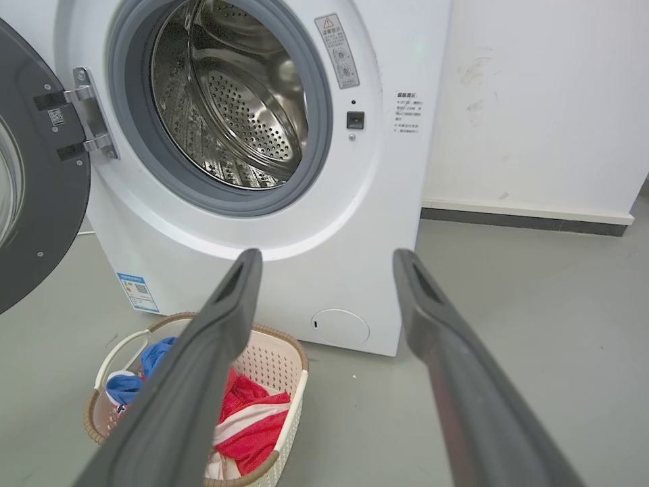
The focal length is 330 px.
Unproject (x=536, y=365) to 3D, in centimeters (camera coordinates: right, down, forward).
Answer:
(42.9, 24.8, 67.6)

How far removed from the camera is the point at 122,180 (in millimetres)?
579

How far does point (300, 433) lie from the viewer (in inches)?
22.78

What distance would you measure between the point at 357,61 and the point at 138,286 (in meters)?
0.64

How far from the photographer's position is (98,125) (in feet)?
1.70

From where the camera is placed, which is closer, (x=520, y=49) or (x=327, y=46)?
(x=327, y=46)

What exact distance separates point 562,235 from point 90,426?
48.81 inches

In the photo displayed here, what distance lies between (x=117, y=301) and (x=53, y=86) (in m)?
0.57

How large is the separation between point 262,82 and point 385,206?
1.718 feet

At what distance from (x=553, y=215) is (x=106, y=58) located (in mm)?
1167

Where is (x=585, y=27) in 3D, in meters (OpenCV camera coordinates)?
(0.612, -0.509, 0.759)

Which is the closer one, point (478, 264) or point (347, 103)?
point (347, 103)

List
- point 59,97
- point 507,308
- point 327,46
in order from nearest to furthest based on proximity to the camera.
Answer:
point 327,46 → point 59,97 → point 507,308

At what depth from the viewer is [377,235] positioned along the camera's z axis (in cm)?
50.3

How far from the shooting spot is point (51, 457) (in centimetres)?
54.4

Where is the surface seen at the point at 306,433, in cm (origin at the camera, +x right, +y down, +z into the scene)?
(-3.3, 33.0, 58.1)

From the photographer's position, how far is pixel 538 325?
0.76m

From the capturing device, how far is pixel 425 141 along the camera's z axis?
40.7 centimetres

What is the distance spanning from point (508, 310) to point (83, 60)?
0.95m

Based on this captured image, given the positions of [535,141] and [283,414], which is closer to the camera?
[283,414]

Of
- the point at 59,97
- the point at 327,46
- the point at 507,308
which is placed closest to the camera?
the point at 327,46

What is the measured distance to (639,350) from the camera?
69.1 cm

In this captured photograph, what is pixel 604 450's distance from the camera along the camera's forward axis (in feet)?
1.77
